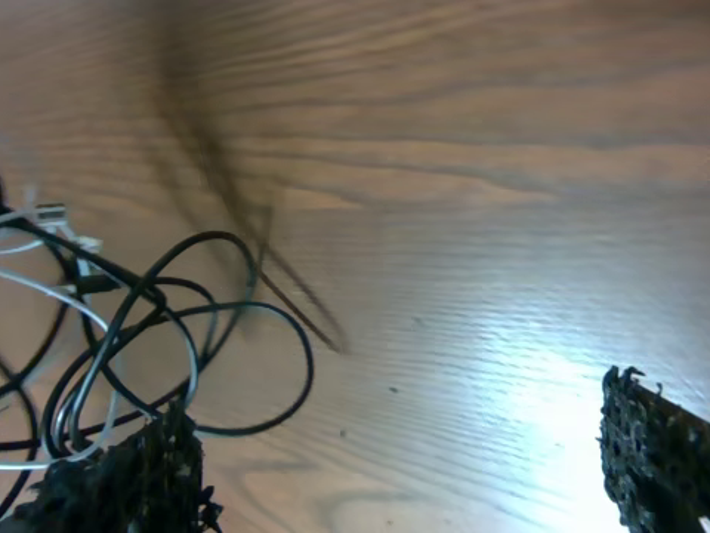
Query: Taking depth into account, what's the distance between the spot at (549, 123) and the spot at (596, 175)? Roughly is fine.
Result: 30 millimetres
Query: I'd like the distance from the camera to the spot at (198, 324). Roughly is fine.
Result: 377 millimetres
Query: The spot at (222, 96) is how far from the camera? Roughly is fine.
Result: 303 millimetres
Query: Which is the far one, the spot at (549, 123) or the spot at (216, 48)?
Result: the spot at (216, 48)
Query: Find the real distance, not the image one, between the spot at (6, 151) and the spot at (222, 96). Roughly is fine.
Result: 314 millimetres
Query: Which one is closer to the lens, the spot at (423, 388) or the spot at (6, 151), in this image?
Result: the spot at (423, 388)
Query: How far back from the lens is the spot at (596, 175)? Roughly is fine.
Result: 194 millimetres
